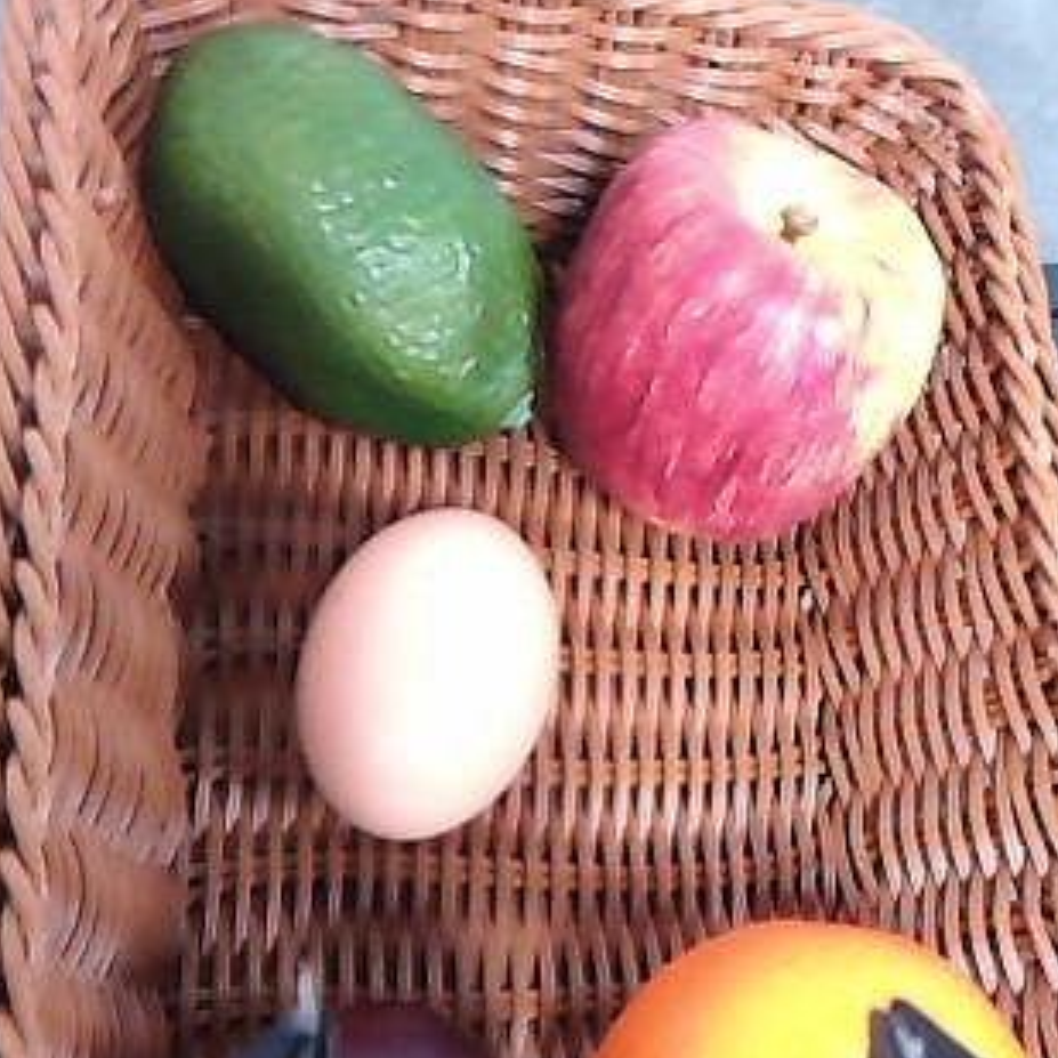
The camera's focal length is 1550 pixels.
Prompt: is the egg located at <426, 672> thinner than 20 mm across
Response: no

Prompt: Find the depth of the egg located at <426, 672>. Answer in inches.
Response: 10.1

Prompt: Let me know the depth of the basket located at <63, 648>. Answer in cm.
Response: 22.8

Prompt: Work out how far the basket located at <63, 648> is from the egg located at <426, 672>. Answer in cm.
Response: 5.7

